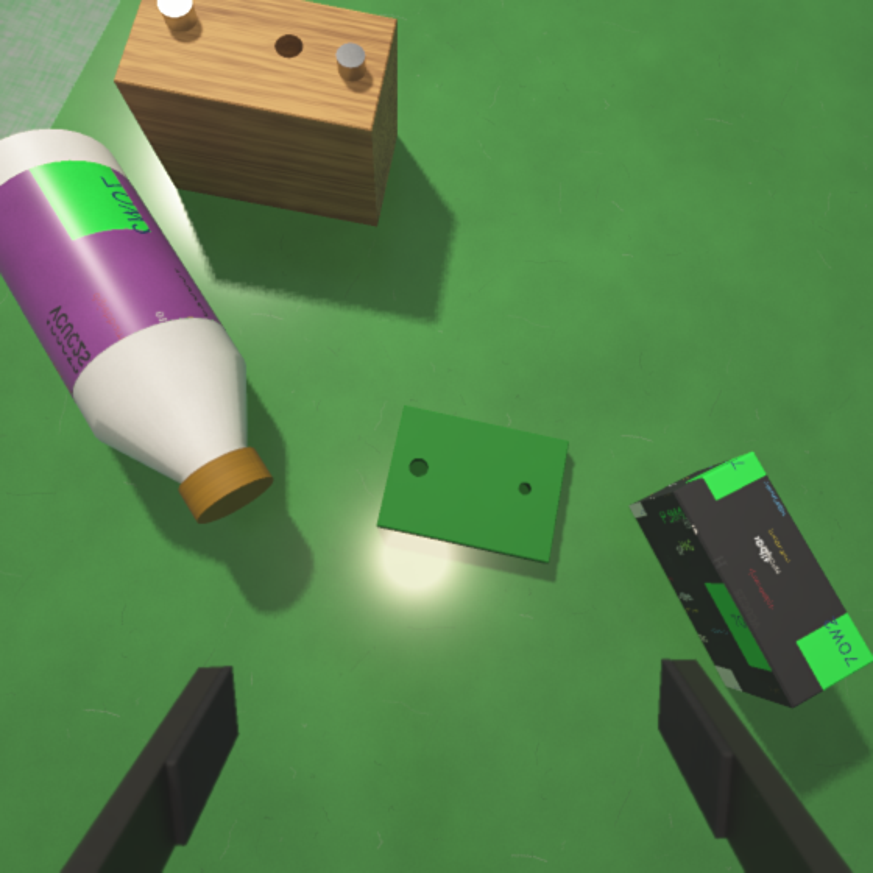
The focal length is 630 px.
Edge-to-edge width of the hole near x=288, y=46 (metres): 0.010
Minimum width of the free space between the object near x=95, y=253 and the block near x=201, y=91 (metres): 0.015
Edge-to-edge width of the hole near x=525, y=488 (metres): 0.005
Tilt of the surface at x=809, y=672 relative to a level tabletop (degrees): 0
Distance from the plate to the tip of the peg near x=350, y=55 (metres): 0.006
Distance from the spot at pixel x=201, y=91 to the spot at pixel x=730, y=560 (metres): 0.247
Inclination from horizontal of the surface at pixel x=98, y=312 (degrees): 3
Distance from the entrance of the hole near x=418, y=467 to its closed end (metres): 0.007
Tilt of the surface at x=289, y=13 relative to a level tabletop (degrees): 0
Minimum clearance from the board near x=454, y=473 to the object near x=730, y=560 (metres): 0.031
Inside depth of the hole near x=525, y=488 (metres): 0.006
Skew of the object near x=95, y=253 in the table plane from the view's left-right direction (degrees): 56
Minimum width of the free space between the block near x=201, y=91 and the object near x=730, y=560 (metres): 0.165
